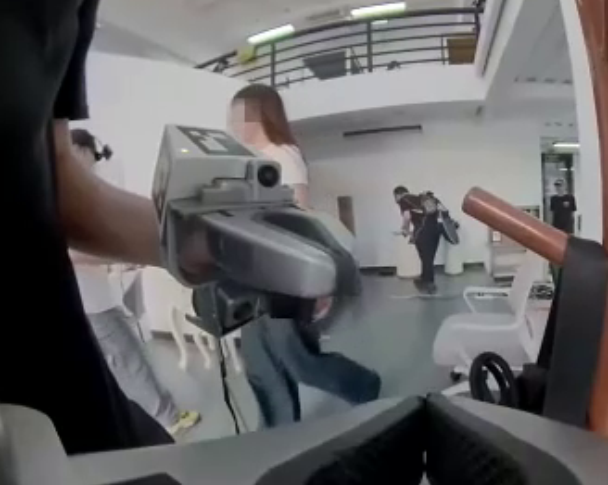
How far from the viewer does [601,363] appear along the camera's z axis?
8.7 centimetres

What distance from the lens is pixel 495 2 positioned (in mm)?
1527

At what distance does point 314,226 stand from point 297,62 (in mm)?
4691

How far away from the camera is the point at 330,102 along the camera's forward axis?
12.053 ft

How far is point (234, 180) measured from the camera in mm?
250

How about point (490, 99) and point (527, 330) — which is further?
point (490, 99)

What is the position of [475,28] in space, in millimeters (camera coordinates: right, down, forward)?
(1970, -2949, 2744)

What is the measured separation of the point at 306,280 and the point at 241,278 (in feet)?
0.162

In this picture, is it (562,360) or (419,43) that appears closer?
(562,360)

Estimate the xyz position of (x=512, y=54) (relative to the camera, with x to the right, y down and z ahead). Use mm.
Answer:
(1708, -1807, 1803)

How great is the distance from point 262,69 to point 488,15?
3.397 metres

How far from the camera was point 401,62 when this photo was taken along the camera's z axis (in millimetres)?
3435

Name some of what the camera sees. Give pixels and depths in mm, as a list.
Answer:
- broad black strap (579,306): 94 mm

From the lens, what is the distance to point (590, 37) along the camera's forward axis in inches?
2.84

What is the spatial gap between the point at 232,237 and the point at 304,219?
7.3cm

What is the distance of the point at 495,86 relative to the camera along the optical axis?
8.111 ft

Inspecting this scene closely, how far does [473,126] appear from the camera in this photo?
3652mm

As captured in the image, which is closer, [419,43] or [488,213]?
[488,213]
